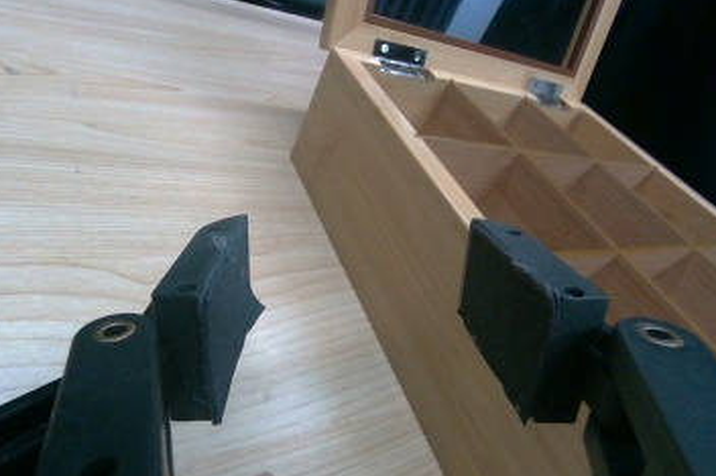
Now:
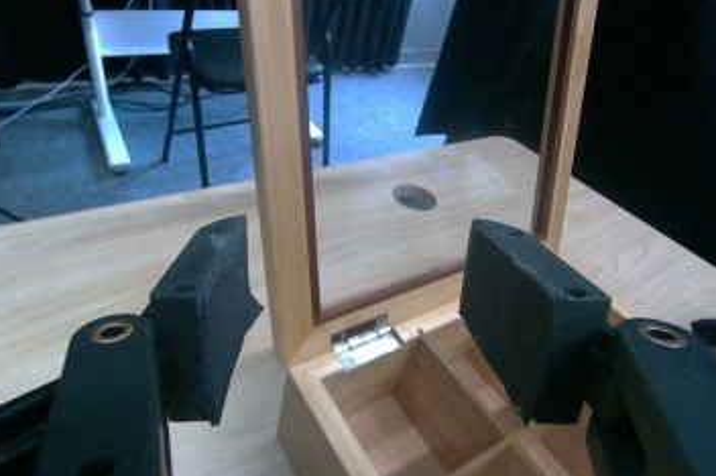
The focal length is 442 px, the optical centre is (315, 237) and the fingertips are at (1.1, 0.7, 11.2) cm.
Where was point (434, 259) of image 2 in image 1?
[476, 30]
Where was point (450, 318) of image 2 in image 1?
[480, 85]
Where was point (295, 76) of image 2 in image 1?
out of view
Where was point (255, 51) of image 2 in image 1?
out of view
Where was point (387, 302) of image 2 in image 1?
[429, 41]
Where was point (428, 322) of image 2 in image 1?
[459, 78]
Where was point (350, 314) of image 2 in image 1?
[396, 31]
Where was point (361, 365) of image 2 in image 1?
[395, 75]
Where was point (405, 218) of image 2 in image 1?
out of view
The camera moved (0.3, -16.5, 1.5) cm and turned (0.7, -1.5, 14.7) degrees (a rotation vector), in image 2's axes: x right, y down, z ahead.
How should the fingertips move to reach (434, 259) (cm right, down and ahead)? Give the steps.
Same point in image 1: (476, 30)
Lens distortion: small
Corrected for the turn = (476, 30) rotated by (-0.7, 1.5, -14.7) degrees = (431, -1)
Shift in y = -1 − 259 = -260 px
Pixels from centre = -1 − 237 = -238 px
Depth = (focal length × move down − pixels from centre × move ahead) ÷ shift = (442 × (-16.5) − (-238) × 1.5) ÷ (-260) = (-7293 − (-357)) ÷ (-260) = -6936 ÷ (-260) = 26.7 cm
Right of the camera = (x − centre x) × depth ÷ focal length = (434 − 315) × 26.7 ÷ 442 = 7.2 cm
Down from the camera = (y − centre y) × depth ÷ focal length = (259 − 237) × 26.7 ÷ 442 = 1.3 cm
Offset = (right, down, depth) − fingertips = (7.2, 1.3, 26.7) − (1.1, 0.7, 11.2) = (6.1, 0.6, 15.5) cm
Would closing now pinch that exact spot? no
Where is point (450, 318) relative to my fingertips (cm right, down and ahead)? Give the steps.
Same point in image 1: (480, 85)
Lens distortion: small
Corrected for the turn = (480, 85) rotated by (-0.7, 1.5, -14.7) degrees = (449, 51)
Shift in y = 51 − 318 = -267 px
Pixels from centre = 51 − 237 = -186 px
Depth = (focal length × move down − pixels from centre × move ahead) ÷ shift = (442 × (-16.5) − (-186) × 1.5) ÷ (-267) = (-7293 − (-279)) ÷ (-267) = -7014 ÷ (-267) = 26.3 cm
Right of the camera = (x − centre x) × depth ÷ focal length = (450 − 315) × 26.3 ÷ 442 = 8.0 cm
Down from the camera = (y − centre y) × depth ÷ focal length = (318 − 237) × 26.3 ÷ 442 = 4.8 cm
Offset = (right, down, depth) − fingertips = (8.0, 4.8, 26.3) − (1.1, 0.7, 11.2) = (6.9, 4.1, 15.1) cm
Would closing now pinch that exact spot? no
